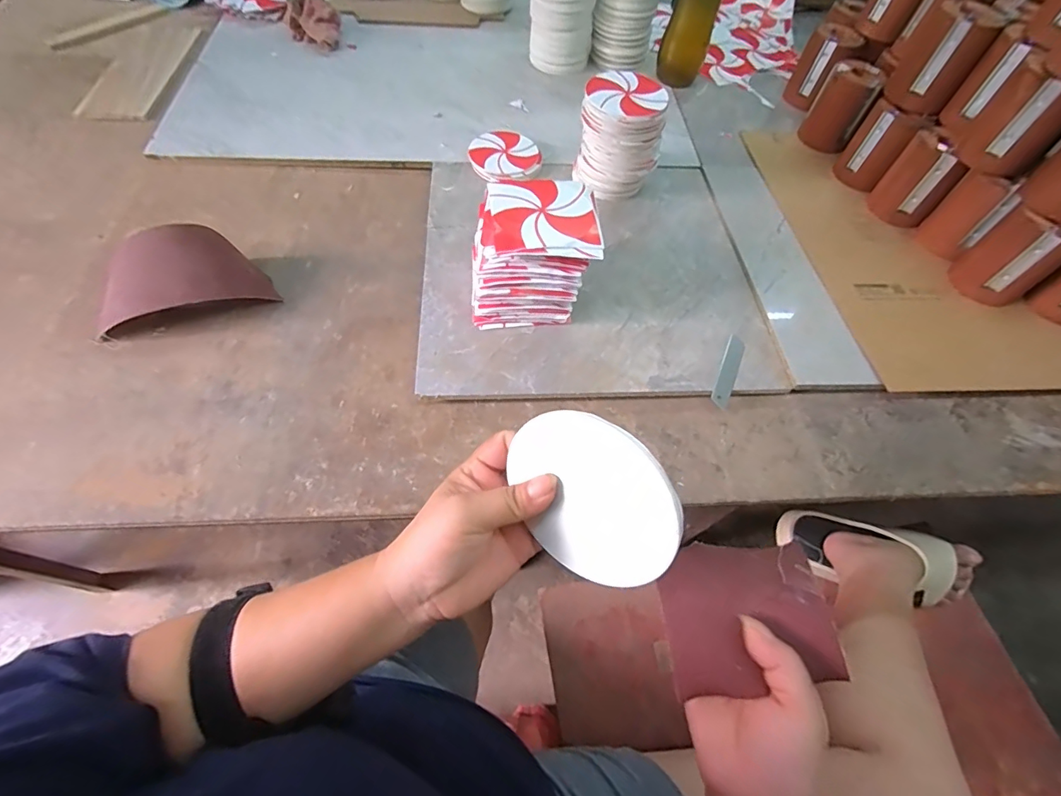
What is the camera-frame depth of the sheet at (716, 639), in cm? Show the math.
Edges: (663, 621), (834, 622)
True span parallel to the image plane ≈ 10.3 cm
Span in the image = √((834 − 663)² + (622 − 621)²) = 171 px
Focal length ≈ 470 px
Depth = focal length × true span / span in the image = 470 × 10.3 / 171 = 28.3 cm
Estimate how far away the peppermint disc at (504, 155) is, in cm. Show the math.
Edges: (467, 155), (542, 155)
True span parallel to the image plane ≈ 10.8 cm
Span in the image = 542 − 467 = 75 px
Depth = focal length × true span / span in the image = 470 × 10.8 / 75 = 67.7 cm
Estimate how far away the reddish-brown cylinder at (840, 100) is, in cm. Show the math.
Edges: (867, 62), (816, 151)
True span parallel to the image plane ≈ 15.7 cm
Span in the image = √((867 − 816)² + (151 − 62)²) = 103 px
Depth = focal length × true span / span in the image = 470 × 15.7 / 103 = 71.6 cm
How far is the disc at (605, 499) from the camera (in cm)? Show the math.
Edges: (596, 415), (596, 584)
True span parallel to the image plane ≈ 8.8 cm
Span in the image = 584 − 415 = 169 px
Depth = focal length × true span / span in the image = 470 × 8.8 / 169 = 24.5 cm
